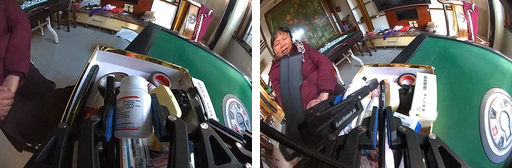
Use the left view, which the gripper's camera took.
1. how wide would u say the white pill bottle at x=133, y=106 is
3.2 cm.
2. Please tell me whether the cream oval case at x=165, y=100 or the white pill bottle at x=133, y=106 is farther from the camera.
The cream oval case.
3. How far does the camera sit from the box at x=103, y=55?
22.0 cm.
